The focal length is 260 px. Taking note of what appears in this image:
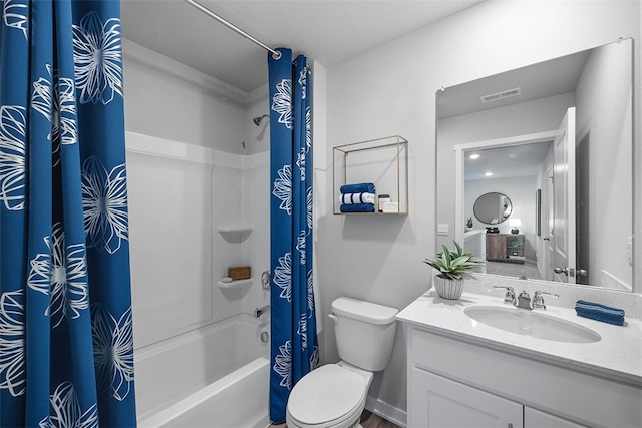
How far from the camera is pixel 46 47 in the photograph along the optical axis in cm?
83

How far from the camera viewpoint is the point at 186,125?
7.04 ft

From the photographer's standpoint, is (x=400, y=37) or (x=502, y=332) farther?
(x=400, y=37)

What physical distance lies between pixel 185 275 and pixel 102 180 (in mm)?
1288

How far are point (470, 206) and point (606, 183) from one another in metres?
0.53

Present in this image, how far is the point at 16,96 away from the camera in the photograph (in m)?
0.78

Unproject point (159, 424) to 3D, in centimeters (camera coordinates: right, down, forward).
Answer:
(-75, 98, 123)

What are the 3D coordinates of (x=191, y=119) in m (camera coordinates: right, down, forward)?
(-1.07, -0.78, 2.18)

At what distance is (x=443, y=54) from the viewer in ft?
5.11

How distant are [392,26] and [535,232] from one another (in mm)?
1441

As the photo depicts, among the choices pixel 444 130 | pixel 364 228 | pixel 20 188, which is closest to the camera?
pixel 20 188

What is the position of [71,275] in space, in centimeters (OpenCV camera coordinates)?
(-79, 19, 83)

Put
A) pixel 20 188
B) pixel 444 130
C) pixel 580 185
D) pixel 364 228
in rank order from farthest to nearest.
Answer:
pixel 364 228
pixel 444 130
pixel 580 185
pixel 20 188

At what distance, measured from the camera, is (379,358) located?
1582 mm

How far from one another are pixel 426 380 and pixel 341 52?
6.69ft

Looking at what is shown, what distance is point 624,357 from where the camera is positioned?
83 cm

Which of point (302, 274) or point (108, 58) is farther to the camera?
point (302, 274)

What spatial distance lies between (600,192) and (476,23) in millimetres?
1065

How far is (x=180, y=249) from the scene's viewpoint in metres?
2.04

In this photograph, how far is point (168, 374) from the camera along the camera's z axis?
1.89 meters

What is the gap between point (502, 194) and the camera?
1.43 metres

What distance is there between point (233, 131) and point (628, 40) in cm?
253

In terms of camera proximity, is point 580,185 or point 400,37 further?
point 400,37
